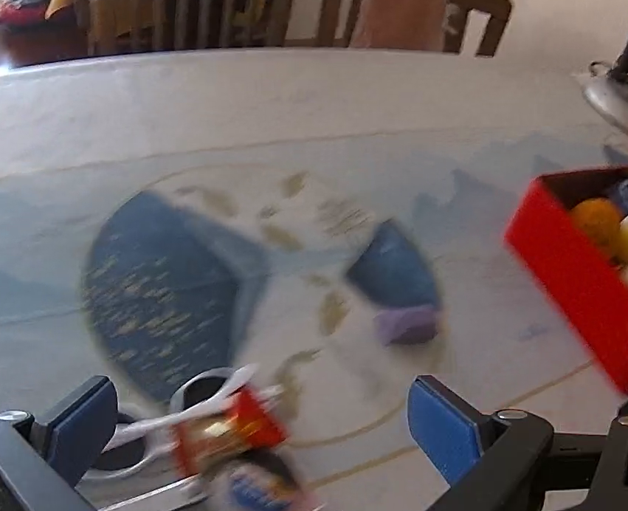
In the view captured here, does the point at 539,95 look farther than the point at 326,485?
Yes

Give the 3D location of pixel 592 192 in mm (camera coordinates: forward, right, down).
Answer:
(477, 265, -59)

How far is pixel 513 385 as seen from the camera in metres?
0.344

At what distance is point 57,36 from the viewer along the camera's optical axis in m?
2.032

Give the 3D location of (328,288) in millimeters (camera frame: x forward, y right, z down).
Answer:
(373, 10, 22)

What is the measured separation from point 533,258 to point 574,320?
0.203 ft

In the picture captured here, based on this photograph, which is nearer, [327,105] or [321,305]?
[321,305]

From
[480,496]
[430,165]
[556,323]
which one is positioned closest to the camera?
[480,496]

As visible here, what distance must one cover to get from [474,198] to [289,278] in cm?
20.9

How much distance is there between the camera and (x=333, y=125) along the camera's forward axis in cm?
52.2

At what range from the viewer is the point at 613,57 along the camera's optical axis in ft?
3.127

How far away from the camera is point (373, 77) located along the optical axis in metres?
0.619

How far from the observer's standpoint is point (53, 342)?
29.5cm

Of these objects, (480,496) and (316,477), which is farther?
(316,477)

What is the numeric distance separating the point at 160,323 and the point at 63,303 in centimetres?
6.3

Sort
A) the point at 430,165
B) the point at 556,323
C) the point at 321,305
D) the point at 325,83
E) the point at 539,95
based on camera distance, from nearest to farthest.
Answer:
the point at 321,305, the point at 556,323, the point at 430,165, the point at 325,83, the point at 539,95

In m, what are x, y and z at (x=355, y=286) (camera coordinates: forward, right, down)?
(0.378, 0.028, 0.021)

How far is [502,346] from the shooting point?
0.367m

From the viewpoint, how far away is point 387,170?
19.21 inches

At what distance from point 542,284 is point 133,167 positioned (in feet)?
1.109

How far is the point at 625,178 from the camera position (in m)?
0.486

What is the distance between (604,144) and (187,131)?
53.2 centimetres

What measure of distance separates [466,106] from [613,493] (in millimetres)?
604
